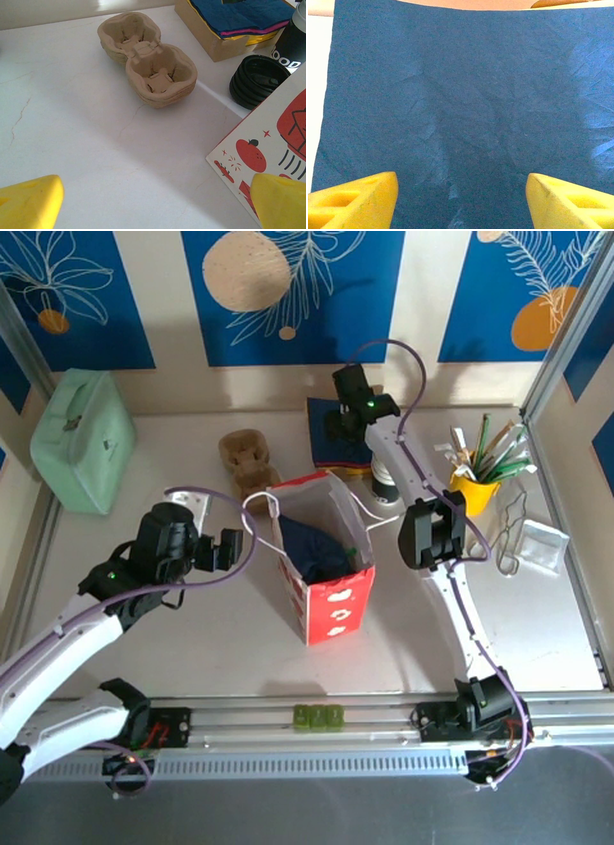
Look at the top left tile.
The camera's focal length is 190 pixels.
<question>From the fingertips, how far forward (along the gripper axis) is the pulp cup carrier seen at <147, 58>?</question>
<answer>0.265 metres.</answer>
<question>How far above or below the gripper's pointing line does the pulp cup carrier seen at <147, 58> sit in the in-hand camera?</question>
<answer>Up 0.018 metres.</answer>
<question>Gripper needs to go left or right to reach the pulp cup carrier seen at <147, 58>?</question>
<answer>Left.</answer>
